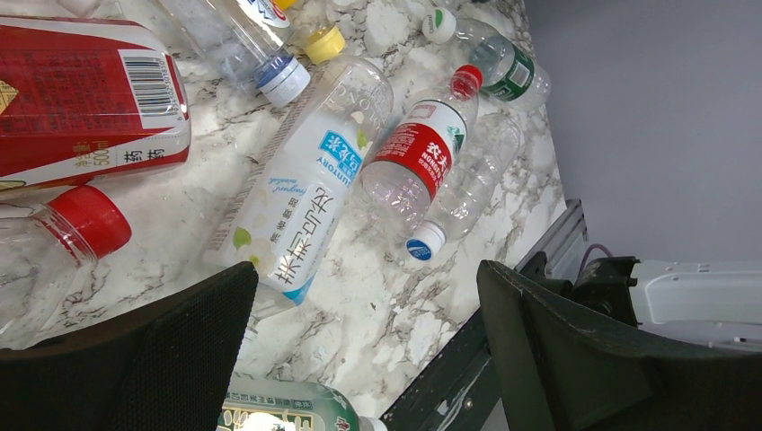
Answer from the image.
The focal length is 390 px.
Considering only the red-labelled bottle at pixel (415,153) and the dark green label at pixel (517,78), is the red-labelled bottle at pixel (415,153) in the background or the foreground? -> the foreground
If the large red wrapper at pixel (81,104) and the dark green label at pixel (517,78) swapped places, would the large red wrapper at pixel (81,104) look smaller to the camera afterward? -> yes
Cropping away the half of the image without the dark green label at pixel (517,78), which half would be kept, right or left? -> right
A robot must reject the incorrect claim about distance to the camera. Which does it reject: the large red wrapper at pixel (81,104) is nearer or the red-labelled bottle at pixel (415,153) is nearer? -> the red-labelled bottle is nearer
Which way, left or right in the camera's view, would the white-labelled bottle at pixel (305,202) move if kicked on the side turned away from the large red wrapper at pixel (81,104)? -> left
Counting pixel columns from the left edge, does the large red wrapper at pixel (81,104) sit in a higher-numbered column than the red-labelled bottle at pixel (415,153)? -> no
